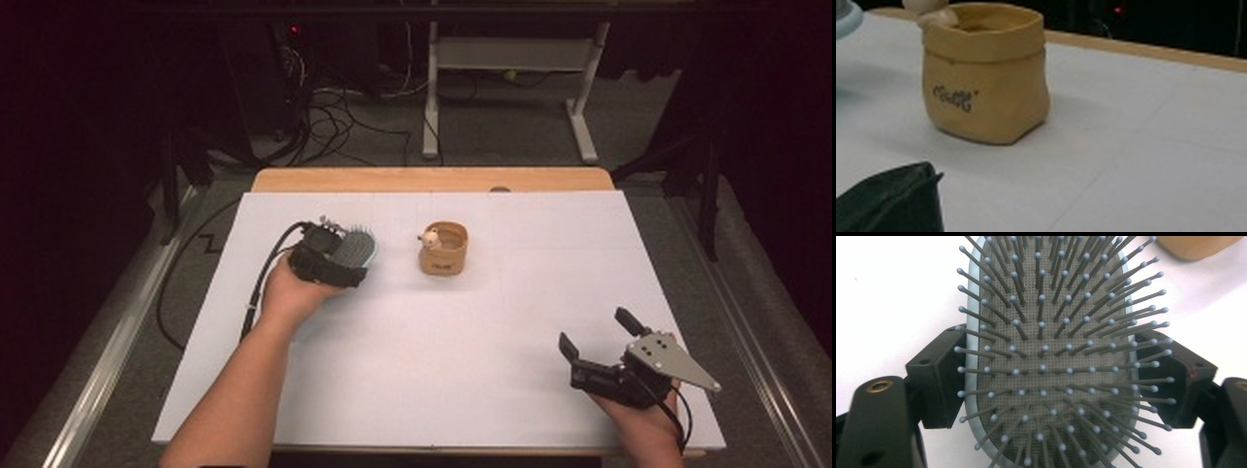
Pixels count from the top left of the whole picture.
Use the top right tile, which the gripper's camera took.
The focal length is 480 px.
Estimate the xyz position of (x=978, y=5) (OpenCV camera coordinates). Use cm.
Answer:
(-4.1, -7.6, 35.8)

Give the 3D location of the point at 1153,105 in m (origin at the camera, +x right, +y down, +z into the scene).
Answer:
(0.088, -0.009, 0.373)

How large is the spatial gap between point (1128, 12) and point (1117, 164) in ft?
6.220

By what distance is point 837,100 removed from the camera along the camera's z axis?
418mm

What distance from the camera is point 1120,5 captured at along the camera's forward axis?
2.114 meters

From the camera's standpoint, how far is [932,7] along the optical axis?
0.317 meters

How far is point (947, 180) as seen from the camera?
298 millimetres

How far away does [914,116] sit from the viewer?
0.384m

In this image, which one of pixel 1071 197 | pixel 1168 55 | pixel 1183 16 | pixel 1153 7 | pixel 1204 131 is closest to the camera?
pixel 1071 197

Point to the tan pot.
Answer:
(984, 72)

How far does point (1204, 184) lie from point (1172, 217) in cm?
3.8

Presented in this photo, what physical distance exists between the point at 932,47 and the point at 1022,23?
2.50 inches

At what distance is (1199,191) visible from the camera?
10.29 inches

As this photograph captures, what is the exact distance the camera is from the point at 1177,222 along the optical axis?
23.9 cm

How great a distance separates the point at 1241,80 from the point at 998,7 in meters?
0.216

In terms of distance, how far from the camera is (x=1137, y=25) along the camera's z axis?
2039 millimetres

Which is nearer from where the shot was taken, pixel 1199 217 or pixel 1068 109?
pixel 1199 217

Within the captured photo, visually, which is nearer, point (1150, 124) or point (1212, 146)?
point (1212, 146)
